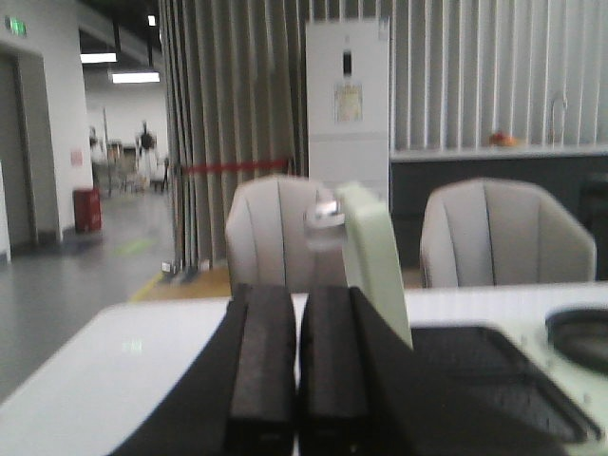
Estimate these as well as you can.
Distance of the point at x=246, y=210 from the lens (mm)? Around 1686 mm.
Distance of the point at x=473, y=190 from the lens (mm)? Around 1419 mm.
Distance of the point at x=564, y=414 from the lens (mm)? Around 400 mm.
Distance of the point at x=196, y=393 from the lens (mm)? Around 74 mm.
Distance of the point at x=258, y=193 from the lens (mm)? Around 1741 mm.
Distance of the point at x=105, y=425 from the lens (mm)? Around 512 mm.
